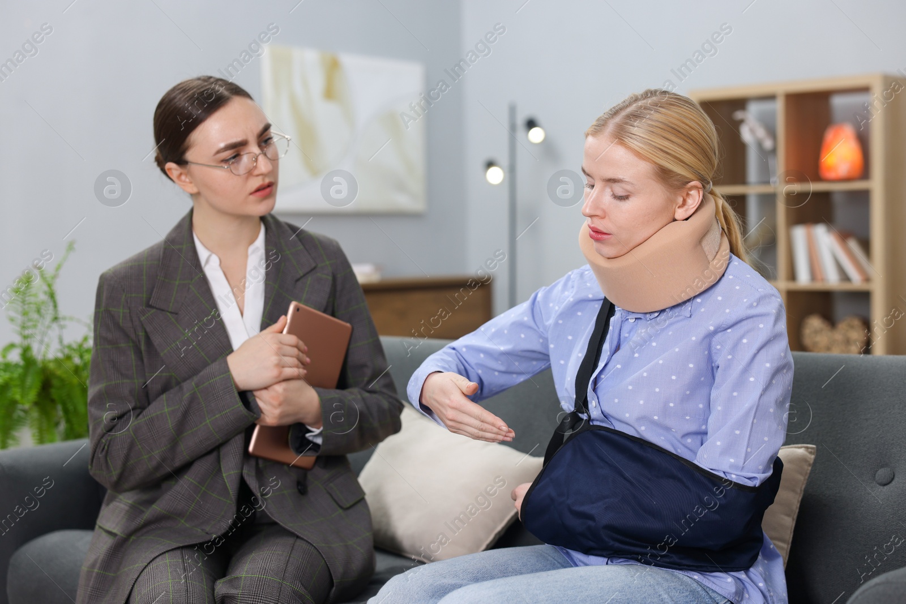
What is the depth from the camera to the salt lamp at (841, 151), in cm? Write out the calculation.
Edge pixels: (841, 122), (841, 180)
Physical size across the view ~ 23.9 cm
Apparent size = 180 - 122 = 58 px
Focal length ~ 810 px
Depth = focal length * physical size / apparent size = 810 * 23.9 / 58 = 333.8 cm
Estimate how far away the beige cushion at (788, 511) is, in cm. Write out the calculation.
Edge pixels: (815, 445), (783, 566)
Physical size across the view ~ 22.2 cm
Apparent size = sqrt((815 - 783)**2 + (566 - 445)**2) = 125 px
Depth = focal length * physical size / apparent size = 810 * 22.2 / 125 = 143.9 cm
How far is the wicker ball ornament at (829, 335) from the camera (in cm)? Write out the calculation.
Edge pixels: (801, 332), (868, 336)
Physical size across the view ~ 28.9 cm
Apparent size = sqrt((868 - 801)**2 + (336 - 332)**2) = 67 px
Depth = focal length * physical size / apparent size = 810 * 28.9 / 67 = 349.4 cm
